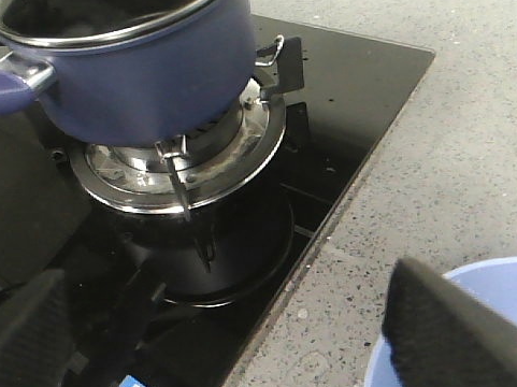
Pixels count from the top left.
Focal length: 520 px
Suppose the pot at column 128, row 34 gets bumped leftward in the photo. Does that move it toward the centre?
no
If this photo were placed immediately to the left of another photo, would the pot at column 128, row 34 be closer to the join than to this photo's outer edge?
no
